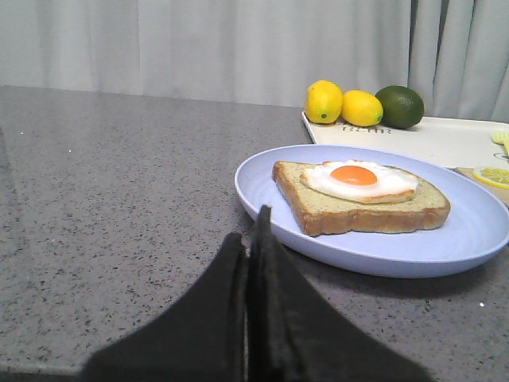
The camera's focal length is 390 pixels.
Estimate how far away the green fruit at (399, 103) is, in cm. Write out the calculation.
True size ≈ 7.4 cm
Edge pixels: (396, 85), (405, 128)
Size in pixels = √((405 - 396)² + (128 - 85)²) = 44 px
Distance = focal length × true size / size in pixels = 390 × 7.4 / 44 = 65.6 cm
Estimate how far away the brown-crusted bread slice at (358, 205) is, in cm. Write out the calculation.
True size ≈ 13.7 cm
Edge pixels: (284, 196), (446, 216)
Size in pixels = √((446 - 284)² + (216 - 196)²) = 163 px
Distance = focal length × true size / size in pixels = 390 × 13.7 / 163 = 32.8 cm
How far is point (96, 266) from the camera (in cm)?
26.1
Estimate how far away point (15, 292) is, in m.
0.233
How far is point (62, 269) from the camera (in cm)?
25.6
